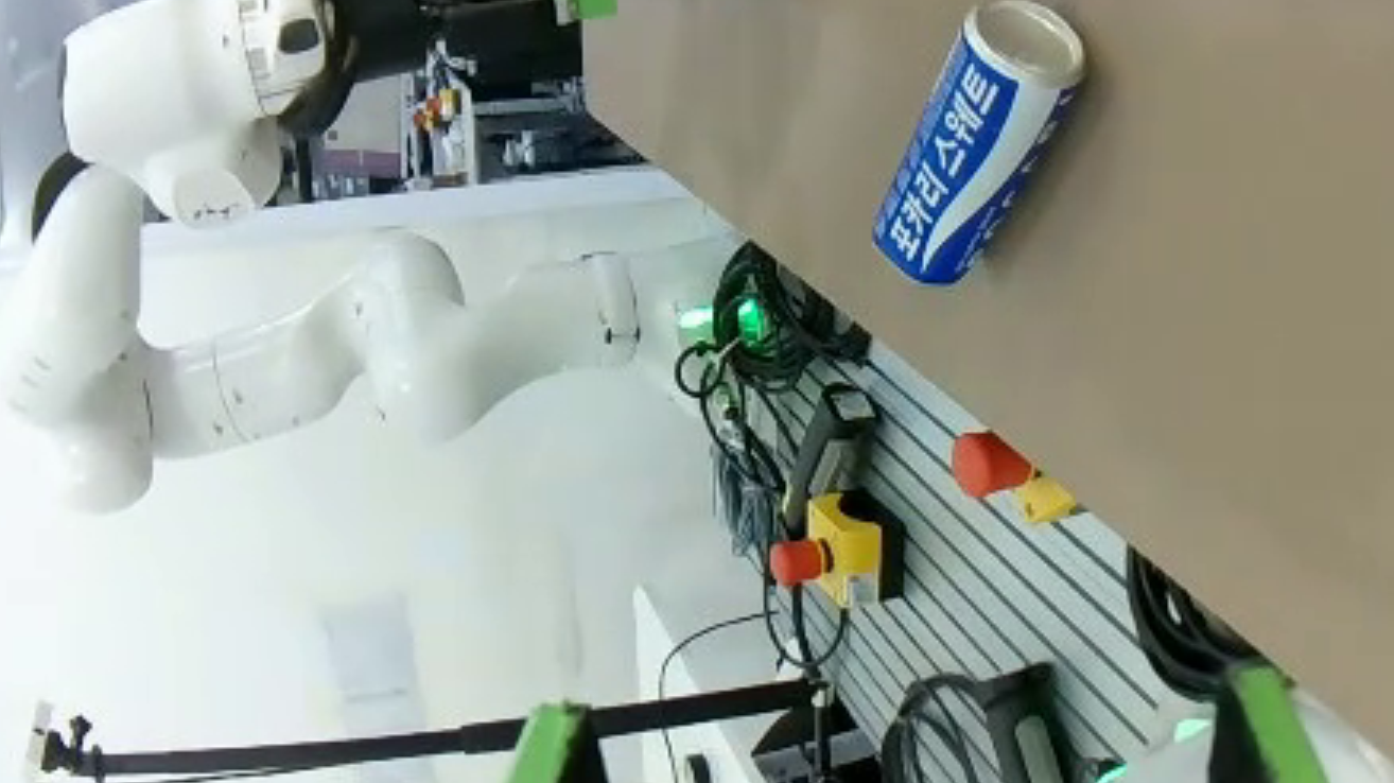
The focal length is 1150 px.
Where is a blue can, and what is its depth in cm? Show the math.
Location: (978, 141)
Edges: (923, 115), (1032, 169)
Size in pixels = sqrt((1032 - 923)**2 + (169 - 115)**2) = 122 px
Physical size ~ 5.2 cm
Depth = focal length * physical size / size in pixels = 1150 * 5.2 / 122 = 49.0 cm
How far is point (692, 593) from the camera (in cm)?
142.5
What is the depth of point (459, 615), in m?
2.372
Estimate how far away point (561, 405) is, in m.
2.295
